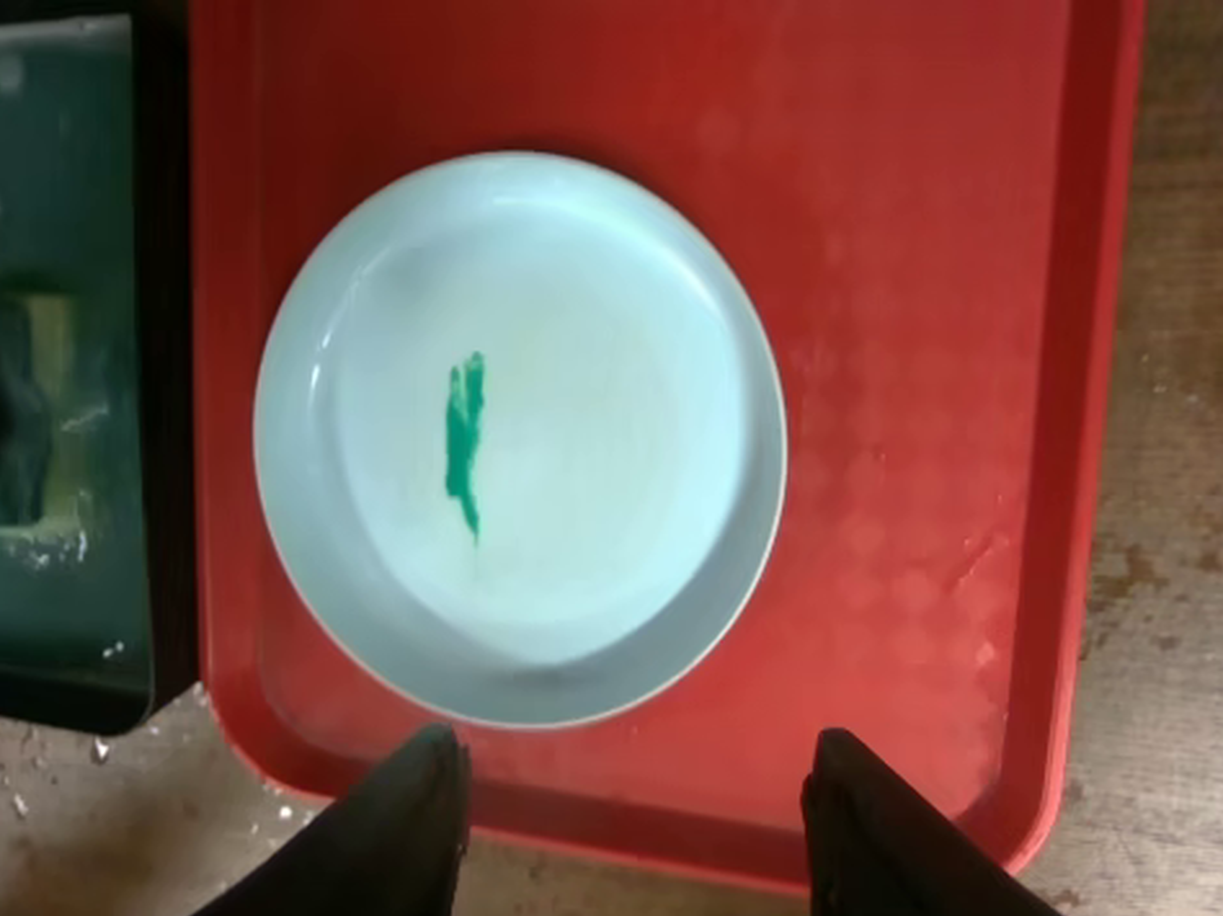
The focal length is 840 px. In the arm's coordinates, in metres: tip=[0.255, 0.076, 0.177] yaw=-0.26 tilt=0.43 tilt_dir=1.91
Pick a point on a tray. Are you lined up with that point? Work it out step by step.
Tray: at (881, 140)
Spot straight below the gripper: (771, 533)
Error right in the picture ~ 0.031 m
Error up in the picture ~ 0.122 m
Picture right, in the arm's axes = (cos(yaw), sin(yaw)) = (cos(-0.26), sin(-0.26)) = (0.966, -0.257)
Picture up, in the arm's axes = (-sin(yaw), cos(yaw)) = (0.257, 0.966)
Move = error right * picture right + error up * picture up = 0.031 * (0.966, -0.257) + 0.122 * (0.257, 0.966) = (0.061, 0.110) m
Target = tip + move = (0.255, 0.076) + (0.061, 0.110) = (0.316, 0.186) m
Length of the move = sqrt(0.061**2 + 0.110**2) = 0.126 m
Lined up (within 0.02 m)? 0.126 >= 0.02, so no
